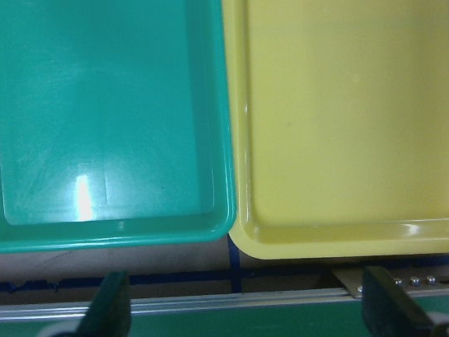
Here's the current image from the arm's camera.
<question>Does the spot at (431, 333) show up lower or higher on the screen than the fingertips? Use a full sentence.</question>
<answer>The spot at (431, 333) is lower in the picture.</answer>
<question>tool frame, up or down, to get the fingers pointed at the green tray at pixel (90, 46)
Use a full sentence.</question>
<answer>In the gripper's frame, the vertical direction toward the green tray at pixel (90, 46) is up.</answer>
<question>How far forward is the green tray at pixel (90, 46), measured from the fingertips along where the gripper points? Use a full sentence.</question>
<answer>In the gripper's forward direction, the gap from the tips to the green tray at pixel (90, 46) measures 223 mm.</answer>
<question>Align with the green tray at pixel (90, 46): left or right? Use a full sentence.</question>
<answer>With respect to the fingers, the green tray at pixel (90, 46) is located on the left.</answer>
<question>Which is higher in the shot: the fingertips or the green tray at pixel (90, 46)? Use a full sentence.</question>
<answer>The green tray at pixel (90, 46) is higher in the shot.</answer>
